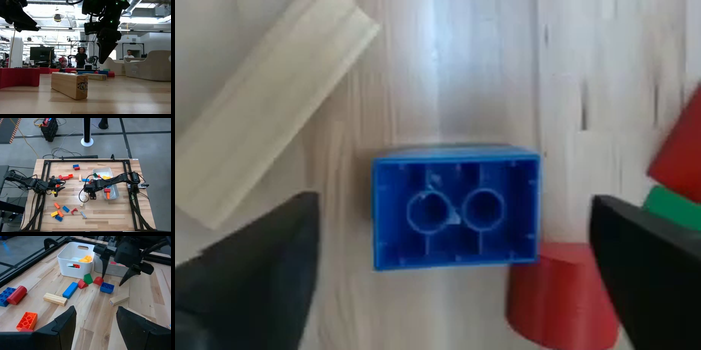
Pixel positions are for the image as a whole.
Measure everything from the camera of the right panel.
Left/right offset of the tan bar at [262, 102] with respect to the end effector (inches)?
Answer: 2.1 inches to the left
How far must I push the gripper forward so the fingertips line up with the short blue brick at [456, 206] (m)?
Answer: 0.027 meters
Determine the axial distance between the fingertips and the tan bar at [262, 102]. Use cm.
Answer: 3.5 centimeters
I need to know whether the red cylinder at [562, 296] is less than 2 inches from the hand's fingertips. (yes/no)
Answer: No
